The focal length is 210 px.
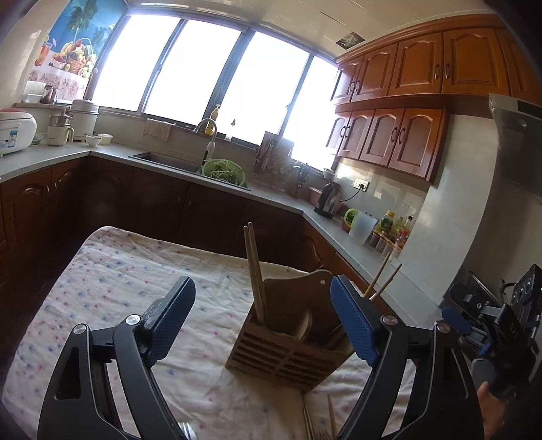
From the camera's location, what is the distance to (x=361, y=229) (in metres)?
1.05

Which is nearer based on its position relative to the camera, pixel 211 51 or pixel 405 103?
pixel 405 103

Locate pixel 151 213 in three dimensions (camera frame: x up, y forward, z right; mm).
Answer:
(51, 1141, -657)

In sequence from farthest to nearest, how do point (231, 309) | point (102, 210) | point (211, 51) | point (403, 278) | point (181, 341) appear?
point (211, 51) > point (102, 210) > point (403, 278) > point (231, 309) > point (181, 341)

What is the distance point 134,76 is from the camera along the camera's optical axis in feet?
4.37

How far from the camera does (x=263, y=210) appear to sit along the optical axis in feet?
4.18

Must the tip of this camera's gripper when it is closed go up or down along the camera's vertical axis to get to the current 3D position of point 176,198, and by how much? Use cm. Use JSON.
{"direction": "up", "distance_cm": 17.5}

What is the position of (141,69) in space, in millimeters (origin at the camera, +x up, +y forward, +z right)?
(1428, 1326, -1113)

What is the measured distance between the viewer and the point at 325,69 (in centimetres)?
165.5

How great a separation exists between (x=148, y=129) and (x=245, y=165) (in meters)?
0.88

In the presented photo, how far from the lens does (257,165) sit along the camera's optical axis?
60.66 inches

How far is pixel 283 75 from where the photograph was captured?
163.3 centimetres

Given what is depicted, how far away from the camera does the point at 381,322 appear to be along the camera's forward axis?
70 millimetres

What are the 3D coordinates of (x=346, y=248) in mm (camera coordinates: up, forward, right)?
(-118, 878, 384)

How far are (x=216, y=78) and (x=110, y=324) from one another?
6.463 feet

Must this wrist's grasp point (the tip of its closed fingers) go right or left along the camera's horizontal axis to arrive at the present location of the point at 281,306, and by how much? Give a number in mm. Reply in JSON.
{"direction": "right", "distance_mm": 30}

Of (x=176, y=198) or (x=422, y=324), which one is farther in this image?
(x=176, y=198)

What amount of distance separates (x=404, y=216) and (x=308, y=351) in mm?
1264

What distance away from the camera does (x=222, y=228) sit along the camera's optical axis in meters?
1.27

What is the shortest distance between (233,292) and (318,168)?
6.016ft

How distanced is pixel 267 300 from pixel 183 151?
1.56 meters

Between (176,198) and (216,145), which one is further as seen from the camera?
(216,145)

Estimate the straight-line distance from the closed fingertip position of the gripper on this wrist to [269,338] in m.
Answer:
0.14

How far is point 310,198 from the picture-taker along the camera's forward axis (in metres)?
1.73

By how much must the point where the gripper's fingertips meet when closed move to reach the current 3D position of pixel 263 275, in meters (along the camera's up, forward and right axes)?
(-0.100, 0.394, 0.007)

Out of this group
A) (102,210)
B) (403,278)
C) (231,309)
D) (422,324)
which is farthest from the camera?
(102,210)

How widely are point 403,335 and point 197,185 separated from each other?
1185 millimetres
